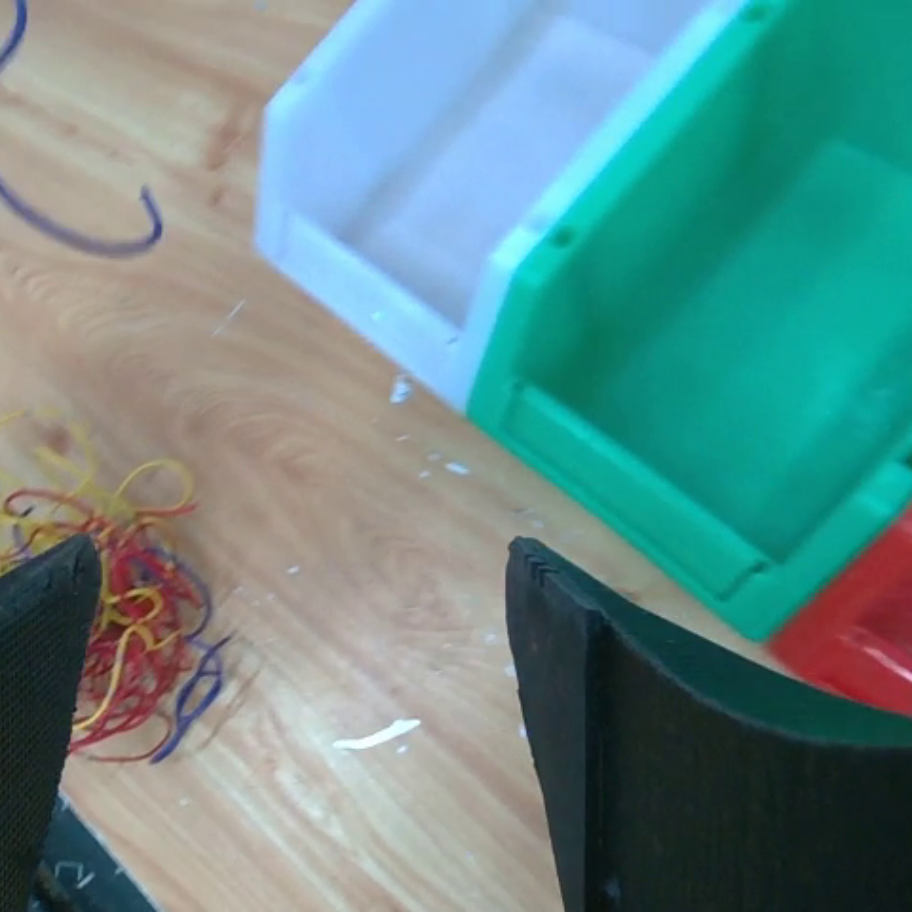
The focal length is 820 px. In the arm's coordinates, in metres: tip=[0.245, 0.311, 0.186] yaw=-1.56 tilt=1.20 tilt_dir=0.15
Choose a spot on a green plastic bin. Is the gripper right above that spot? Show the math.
Green plastic bin: at (861, 217)
Spot straight below the gripper: (482, 637)
Offset right in the image ~ 0.146 m
Offset up in the image ~ 0.142 m
Image right, in the arm's axes = (cos(yaw), sin(yaw)) = (cos(-1.56), sin(-1.56)) = (0.011, -1.000)
Image up, in the arm's axes = (-sin(yaw), cos(yaw)) = (1.000, 0.011)
Move = offset right * image right + offset up * image up = 0.146 * (0.011, -1.000) + 0.142 * (1.000, 0.011) = (0.144, -0.144) m
Goal = tip + move = (0.245, 0.311) + (0.144, -0.144) = (0.389, 0.167) m
Length of the move = sqrt(0.144**2 + (-0.144)**2) = 0.204 m
Lined up (within 0.02 m)? 0.204 >= 0.02, so no
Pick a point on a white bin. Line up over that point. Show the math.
White bin: at (458, 109)
Spot straight below the gripper: (482, 637)
Offset right in the image ~ 0.003 m
Offset up in the image ~ 0.228 m
Image right, in the arm's axes = (cos(yaw), sin(yaw)) = (cos(-1.56), sin(-1.56)) = (0.011, -1.000)
Image up, in the arm's axes = (-sin(yaw), cos(yaw)) = (1.000, 0.011)
Move = offset right * image right + offset up * image up = 0.003 * (0.011, -1.000) + 0.228 * (1.000, 0.011) = (0.228, 0.000) m
Goal = tip + move = (0.245, 0.311) + (0.228, 0.000) = (0.473, 0.311) m
Length of the move = sqrt(0.228**2 + 0.000**2) = 0.228 m
Lined up before the move (within 0.02 m)? 0.228 >= 0.02, so no
